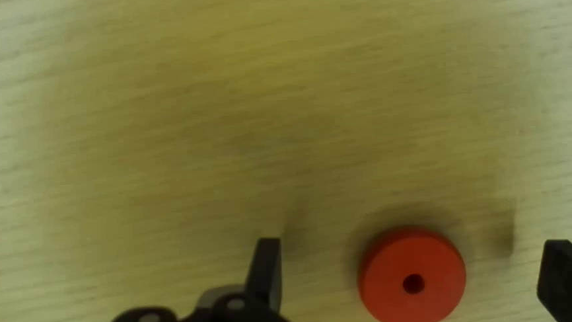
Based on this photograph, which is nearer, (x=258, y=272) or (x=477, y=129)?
(x=258, y=272)

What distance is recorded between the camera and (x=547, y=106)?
6.17 inches

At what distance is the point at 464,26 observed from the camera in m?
0.152

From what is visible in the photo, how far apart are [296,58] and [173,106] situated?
42mm

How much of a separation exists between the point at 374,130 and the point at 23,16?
4.43 inches

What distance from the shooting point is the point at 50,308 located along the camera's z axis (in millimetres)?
175

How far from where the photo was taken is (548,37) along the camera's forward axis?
0.152 metres

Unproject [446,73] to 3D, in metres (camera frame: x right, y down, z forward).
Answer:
(0.052, -0.028, 0.155)

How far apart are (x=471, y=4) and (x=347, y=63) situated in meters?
0.042

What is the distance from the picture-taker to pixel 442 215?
0.166m

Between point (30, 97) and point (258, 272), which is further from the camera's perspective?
point (30, 97)

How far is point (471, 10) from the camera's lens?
0.495ft

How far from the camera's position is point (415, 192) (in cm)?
16.4

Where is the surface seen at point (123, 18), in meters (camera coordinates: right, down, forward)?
(-0.049, -0.043, 0.154)

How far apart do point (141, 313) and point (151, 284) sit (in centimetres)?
6.7

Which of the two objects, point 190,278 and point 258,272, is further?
point 190,278

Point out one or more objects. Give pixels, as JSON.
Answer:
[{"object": "flat red ring", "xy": [409, 263]}]

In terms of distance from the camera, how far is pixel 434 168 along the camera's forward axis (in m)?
0.162
